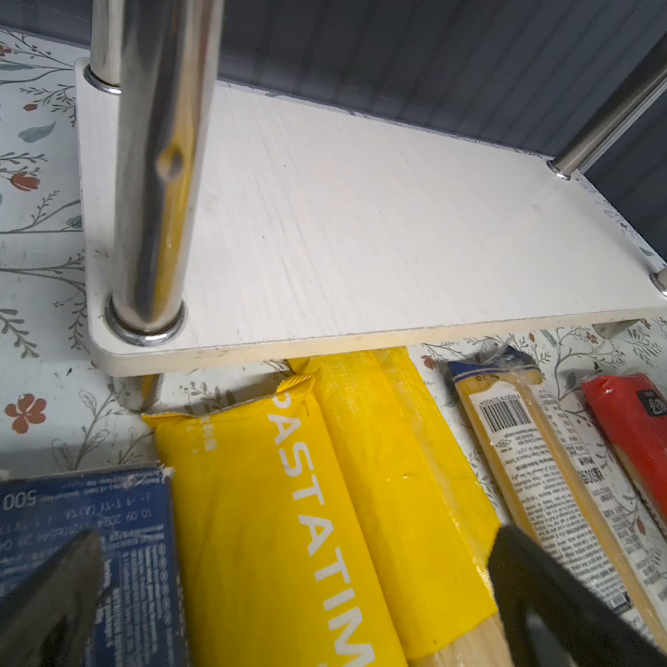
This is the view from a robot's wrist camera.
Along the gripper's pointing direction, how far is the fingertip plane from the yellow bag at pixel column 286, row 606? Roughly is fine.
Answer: 3 centimetres
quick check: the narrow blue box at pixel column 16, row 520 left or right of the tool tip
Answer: left
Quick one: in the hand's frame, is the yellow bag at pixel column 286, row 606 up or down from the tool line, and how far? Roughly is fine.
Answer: down 7 centimetres
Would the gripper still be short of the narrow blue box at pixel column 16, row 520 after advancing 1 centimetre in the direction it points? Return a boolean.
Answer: true
